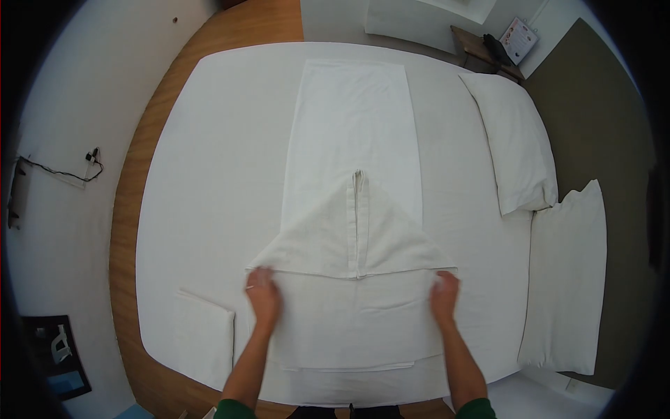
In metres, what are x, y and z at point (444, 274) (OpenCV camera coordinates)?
(0.306, 0.160, 0.535)

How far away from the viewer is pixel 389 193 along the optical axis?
2.033ft

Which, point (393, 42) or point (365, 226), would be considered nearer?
point (365, 226)

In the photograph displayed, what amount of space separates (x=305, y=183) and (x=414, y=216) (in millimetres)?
335

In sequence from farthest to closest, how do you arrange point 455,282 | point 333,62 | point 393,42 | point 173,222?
1. point 393,42
2. point 333,62
3. point 173,222
4. point 455,282

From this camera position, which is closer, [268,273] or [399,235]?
[268,273]

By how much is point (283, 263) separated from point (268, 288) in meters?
0.090

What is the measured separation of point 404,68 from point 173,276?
119.6 cm

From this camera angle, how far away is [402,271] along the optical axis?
57.1 cm

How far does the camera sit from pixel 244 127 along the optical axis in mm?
629

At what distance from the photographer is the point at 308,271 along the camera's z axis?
0.577m

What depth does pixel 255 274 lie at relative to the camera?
51.6 cm

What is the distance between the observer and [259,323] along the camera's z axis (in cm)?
46.2

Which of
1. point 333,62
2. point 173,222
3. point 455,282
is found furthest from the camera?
point 333,62

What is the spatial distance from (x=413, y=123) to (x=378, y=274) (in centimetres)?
51.6

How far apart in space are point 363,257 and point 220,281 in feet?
1.423

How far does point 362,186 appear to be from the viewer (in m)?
0.604

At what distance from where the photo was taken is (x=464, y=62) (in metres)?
1.018

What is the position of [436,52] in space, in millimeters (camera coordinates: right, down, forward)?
(692, -1129, 1015)

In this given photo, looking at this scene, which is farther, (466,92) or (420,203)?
(466,92)

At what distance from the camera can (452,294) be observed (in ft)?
1.615

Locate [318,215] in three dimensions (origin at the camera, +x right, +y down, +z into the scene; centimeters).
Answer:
(-4.6, -0.6, 60.0)

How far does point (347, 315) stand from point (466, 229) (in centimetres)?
45.2
